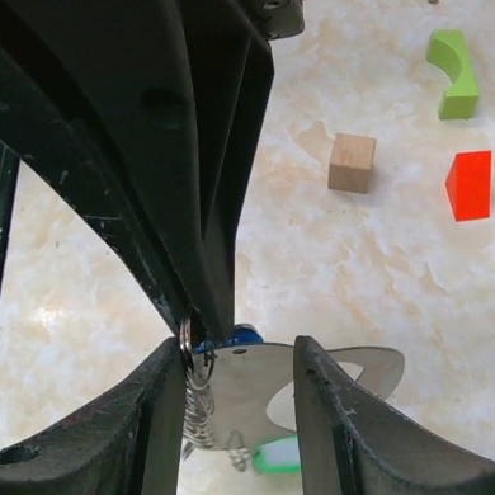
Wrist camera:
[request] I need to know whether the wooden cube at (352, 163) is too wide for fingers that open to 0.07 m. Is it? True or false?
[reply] false
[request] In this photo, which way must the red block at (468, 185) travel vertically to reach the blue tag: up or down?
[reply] down
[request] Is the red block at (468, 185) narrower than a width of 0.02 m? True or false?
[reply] false
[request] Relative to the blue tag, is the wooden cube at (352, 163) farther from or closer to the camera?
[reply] farther
